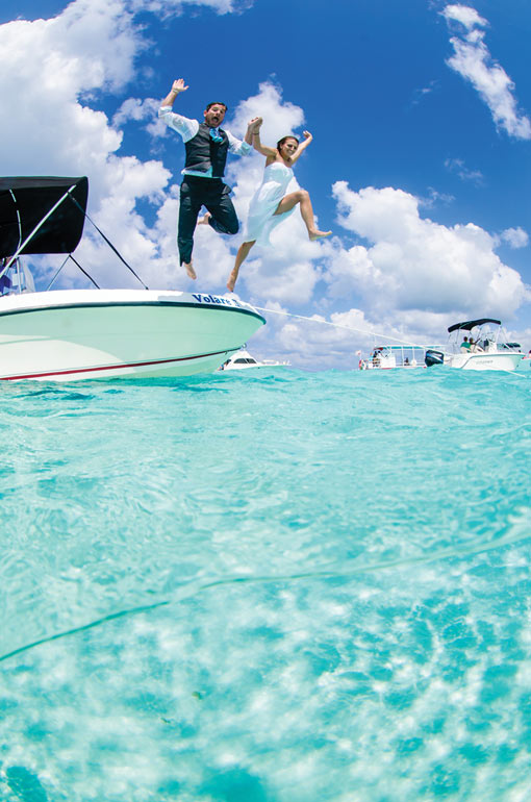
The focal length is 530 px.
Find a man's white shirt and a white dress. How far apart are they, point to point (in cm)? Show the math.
Man's white shirt: at (192, 131), depth ≈ 481.7 cm
White dress: at (268, 203), depth ≈ 490.6 cm
Gap across the image ≈ 92.0 cm
Depth gap = 490.6 − 481.7 = 8.9 cm
Total distance = √(gap across the image² + depth gap²) = √(92.0² + 8.9²) = 92.4 cm
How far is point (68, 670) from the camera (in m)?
1.75
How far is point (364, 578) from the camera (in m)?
1.97
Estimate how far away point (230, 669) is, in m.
1.74
